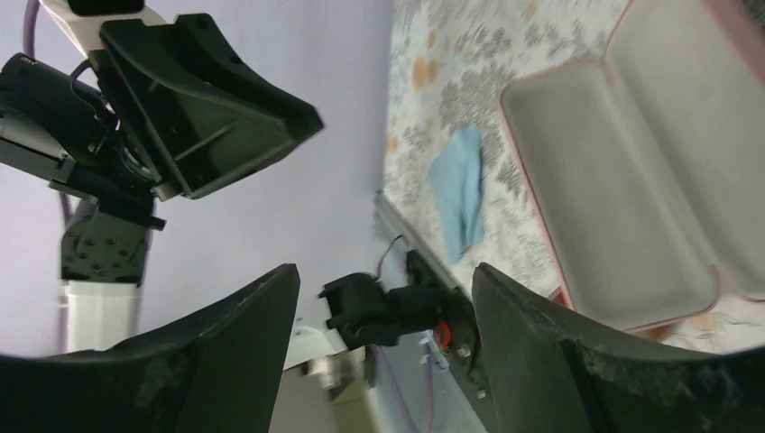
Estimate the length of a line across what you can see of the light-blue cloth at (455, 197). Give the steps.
Physical size ≈ 15.1 cm
Opposite edges: (454, 132), (457, 260)
Size in pixels = √((457 − 454)² + (260 − 132)²) = 128 px
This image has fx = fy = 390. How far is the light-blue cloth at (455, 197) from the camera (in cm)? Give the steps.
Depth = focal length × physical size ÷ size in pixels = 390 × 15.1 ÷ 128 = 46.0 cm
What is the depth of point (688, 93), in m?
0.21
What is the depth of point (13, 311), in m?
0.65
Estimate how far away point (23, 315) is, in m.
0.66
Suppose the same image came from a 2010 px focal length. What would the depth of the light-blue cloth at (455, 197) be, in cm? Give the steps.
Depth = focal length × physical size ÷ size in pixels = 2010 × 15.1 ÷ 128 = 237.1 cm
